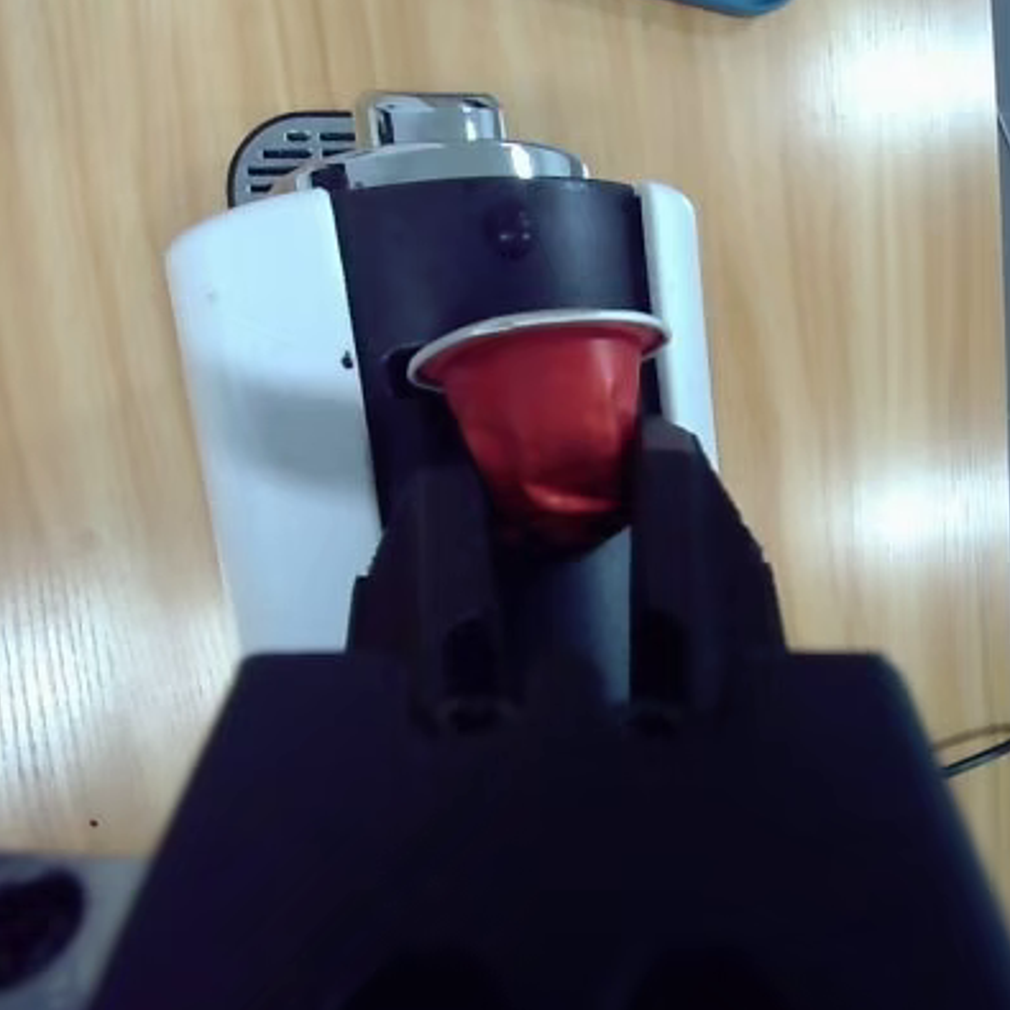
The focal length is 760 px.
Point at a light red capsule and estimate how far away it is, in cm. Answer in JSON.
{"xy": [545, 410], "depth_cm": 10.1}
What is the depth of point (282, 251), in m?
0.110
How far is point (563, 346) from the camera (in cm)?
10.1
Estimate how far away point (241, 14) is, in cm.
29.1
